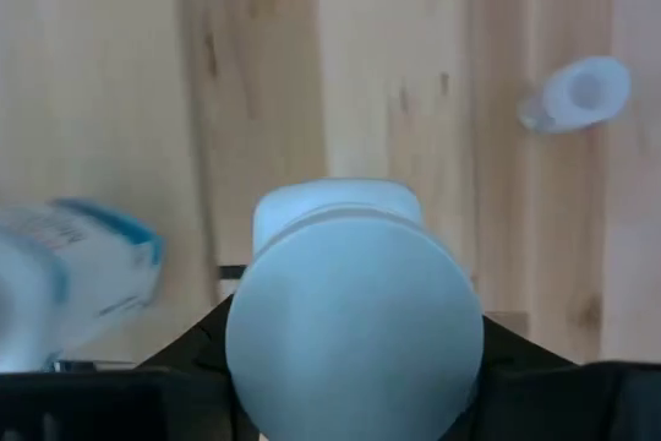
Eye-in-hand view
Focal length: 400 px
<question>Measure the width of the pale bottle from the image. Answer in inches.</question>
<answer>~1.2 inches</answer>
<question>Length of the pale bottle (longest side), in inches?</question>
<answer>~2.5 inches</answer>
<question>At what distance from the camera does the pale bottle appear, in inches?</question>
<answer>~7.4 inches</answer>
